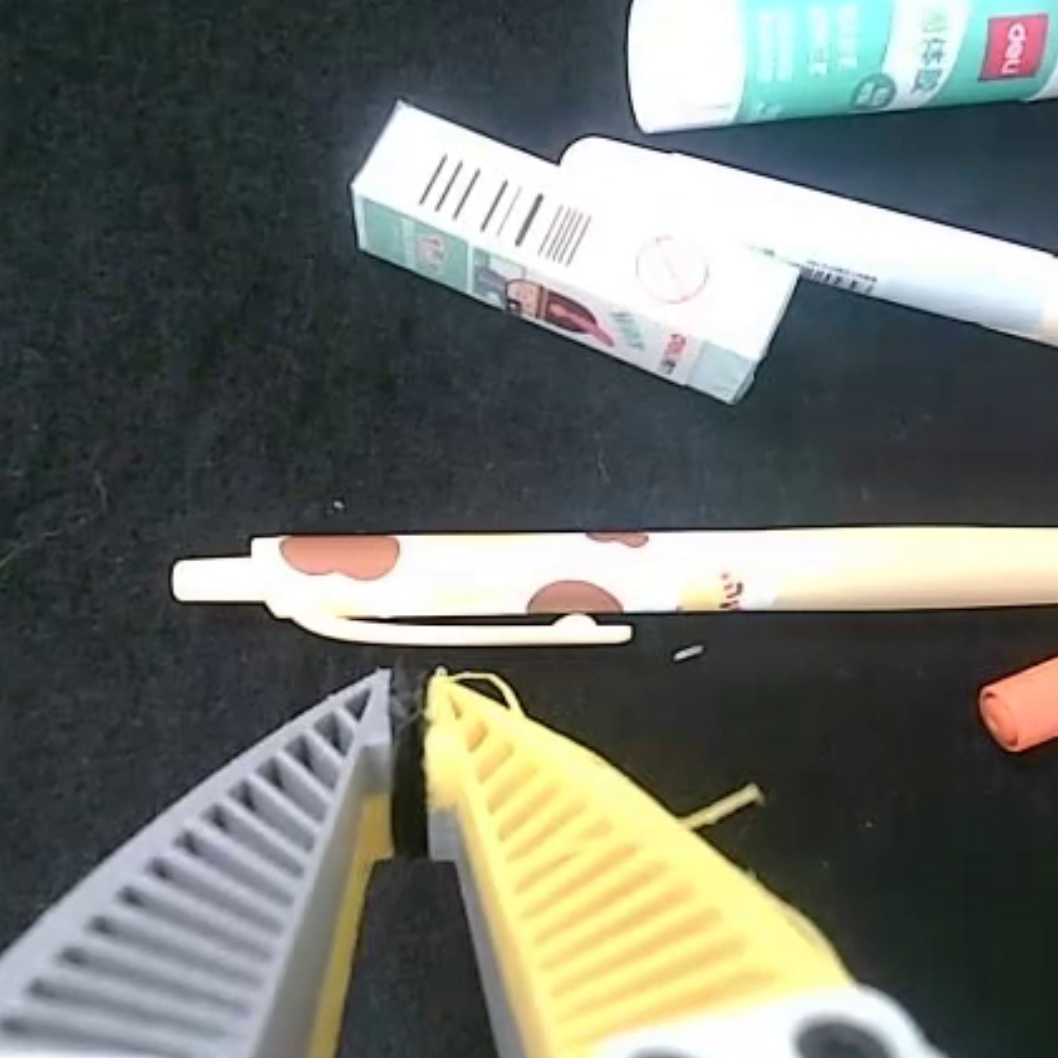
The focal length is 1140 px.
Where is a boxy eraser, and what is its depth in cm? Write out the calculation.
Pixel: (574, 252)
Opposite edges: (362, 167), (769, 339)
Size in the image = sqrt((769 - 362)^2 + (339 - 167)^2) = 442 px
True size ≈ 6.3 cm
Distance = focal length * true size / size in the image = 1140 * 6.3 / 442 = 16.2 cm
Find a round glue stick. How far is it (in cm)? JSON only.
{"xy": [858, 43], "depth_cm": 17.4}
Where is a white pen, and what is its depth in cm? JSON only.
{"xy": [933, 262], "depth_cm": 16.9}
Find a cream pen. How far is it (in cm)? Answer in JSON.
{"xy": [757, 566], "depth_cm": 15.5}
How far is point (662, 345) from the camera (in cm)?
16.4
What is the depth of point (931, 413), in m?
0.171
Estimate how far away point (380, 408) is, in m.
0.169
